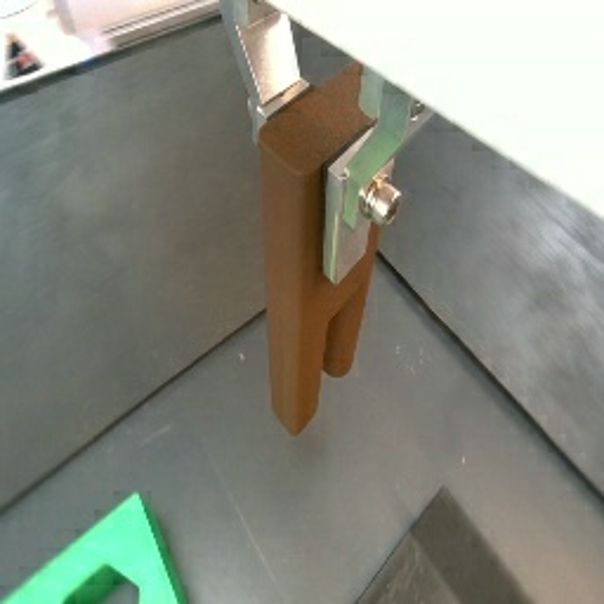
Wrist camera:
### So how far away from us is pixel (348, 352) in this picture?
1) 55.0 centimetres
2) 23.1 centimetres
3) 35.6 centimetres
2

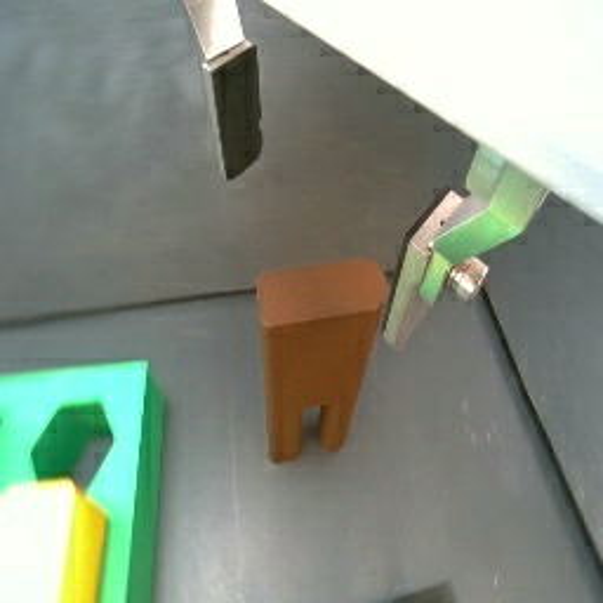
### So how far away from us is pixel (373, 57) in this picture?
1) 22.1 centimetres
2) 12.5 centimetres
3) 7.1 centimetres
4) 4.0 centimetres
3

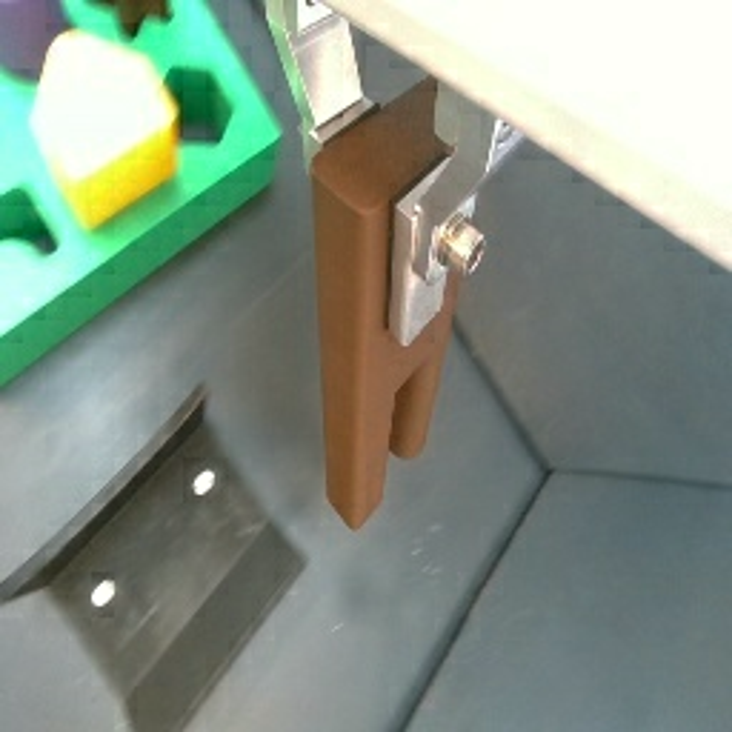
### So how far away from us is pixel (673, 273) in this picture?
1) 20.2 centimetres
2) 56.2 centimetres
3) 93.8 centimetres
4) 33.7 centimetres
4

